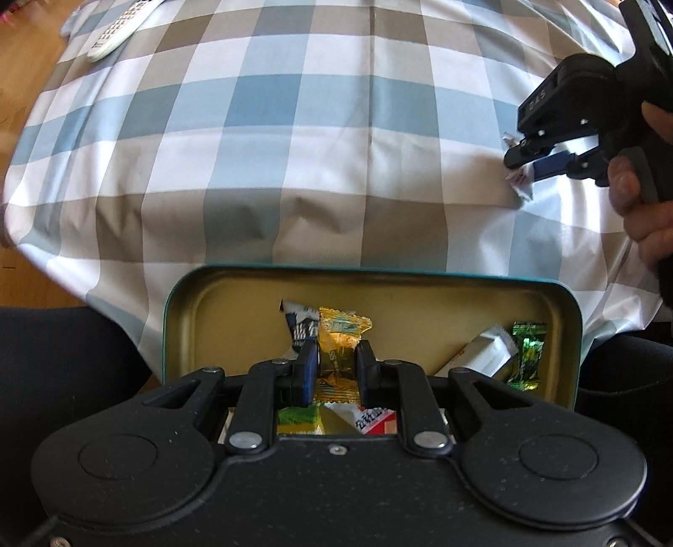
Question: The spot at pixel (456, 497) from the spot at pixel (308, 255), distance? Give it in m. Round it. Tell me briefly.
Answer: Straight line: 0.20 meters.

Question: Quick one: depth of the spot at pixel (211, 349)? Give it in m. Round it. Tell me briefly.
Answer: Roughly 0.21 meters.

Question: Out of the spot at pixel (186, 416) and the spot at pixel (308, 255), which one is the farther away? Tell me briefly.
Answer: The spot at pixel (308, 255), I'd say.

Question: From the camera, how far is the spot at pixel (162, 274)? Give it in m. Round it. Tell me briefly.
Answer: Close to 0.24 meters.

